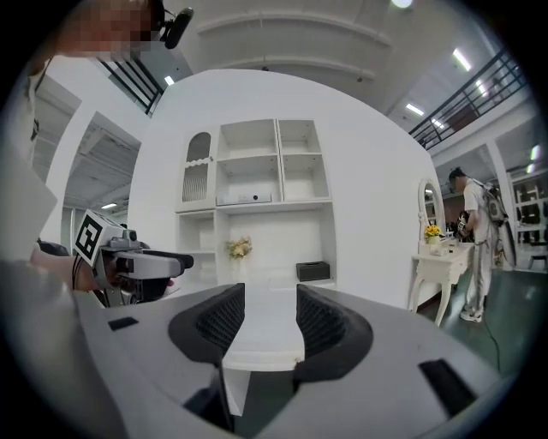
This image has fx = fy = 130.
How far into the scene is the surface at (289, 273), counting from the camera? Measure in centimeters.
~91.5 centimeters
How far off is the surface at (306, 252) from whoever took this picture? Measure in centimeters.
~93.2 centimeters
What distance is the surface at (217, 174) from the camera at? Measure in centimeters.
~77.2 centimeters
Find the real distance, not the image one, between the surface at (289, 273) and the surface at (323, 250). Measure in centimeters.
~29.6 centimeters
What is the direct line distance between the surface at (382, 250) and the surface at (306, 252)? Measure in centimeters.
~57.6 centimeters
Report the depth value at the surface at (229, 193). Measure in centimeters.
~98.6 centimeters
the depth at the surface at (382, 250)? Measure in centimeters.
~76.4 centimeters
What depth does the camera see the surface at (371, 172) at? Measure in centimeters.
~85.8 centimeters
